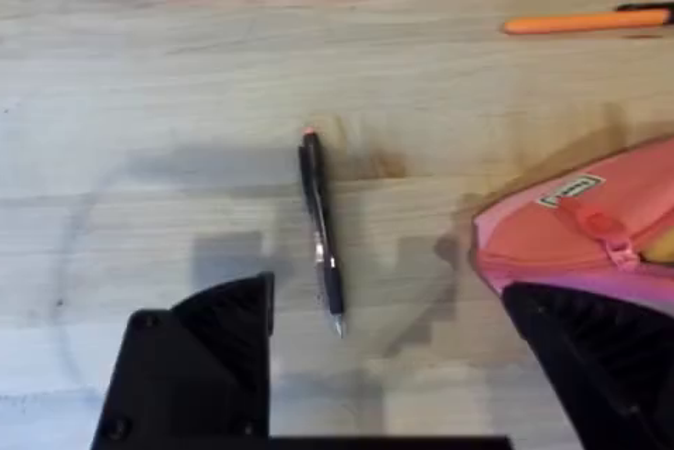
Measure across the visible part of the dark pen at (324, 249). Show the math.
True size ≈ 14.4 cm
Opposite edges: (307, 130), (337, 332)
Size in the image = sqrt((337 - 307)^2 + (332 - 130)^2) = 204 px
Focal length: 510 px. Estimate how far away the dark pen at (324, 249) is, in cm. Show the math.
Depth = focal length * true size / size in the image = 510 * 14.4 / 204 = 36.0 cm
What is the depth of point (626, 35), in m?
0.365
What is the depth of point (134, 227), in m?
0.355
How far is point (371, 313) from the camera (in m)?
0.371
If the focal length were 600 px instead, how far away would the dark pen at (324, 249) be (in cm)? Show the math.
Depth = focal length * true size / size in the image = 600 * 14.4 / 204 = 42.4 cm
